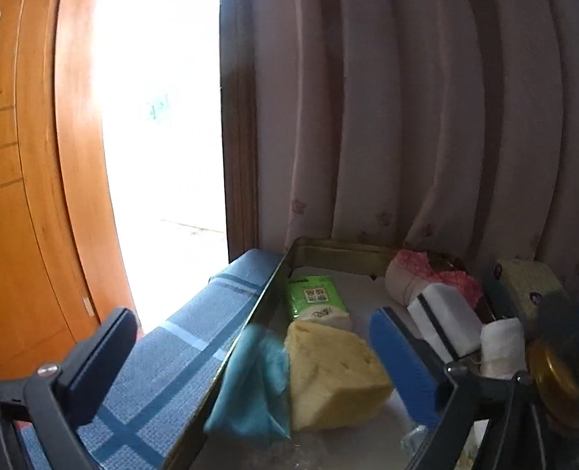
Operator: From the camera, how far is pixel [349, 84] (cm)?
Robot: About 24.8 centimetres.
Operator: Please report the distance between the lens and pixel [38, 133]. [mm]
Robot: That's 573 millimetres.
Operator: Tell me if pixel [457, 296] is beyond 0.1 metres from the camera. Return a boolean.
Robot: True
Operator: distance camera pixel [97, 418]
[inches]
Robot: Its depth is about 5.1 inches.
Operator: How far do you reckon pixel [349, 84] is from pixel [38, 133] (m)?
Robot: I get 0.906 metres.
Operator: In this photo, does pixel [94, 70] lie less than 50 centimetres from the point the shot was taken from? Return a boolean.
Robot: False
